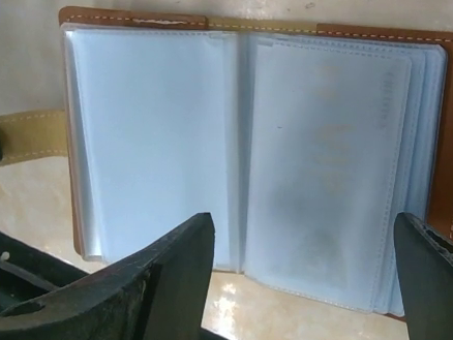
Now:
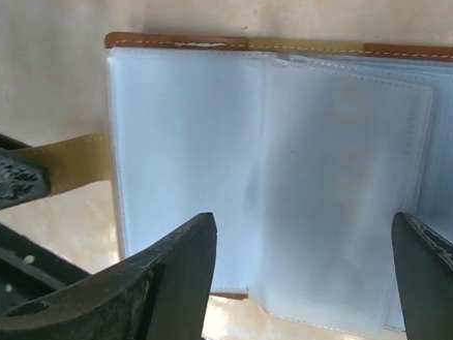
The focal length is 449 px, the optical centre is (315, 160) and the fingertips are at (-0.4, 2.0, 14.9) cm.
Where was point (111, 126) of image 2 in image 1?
[72, 106]
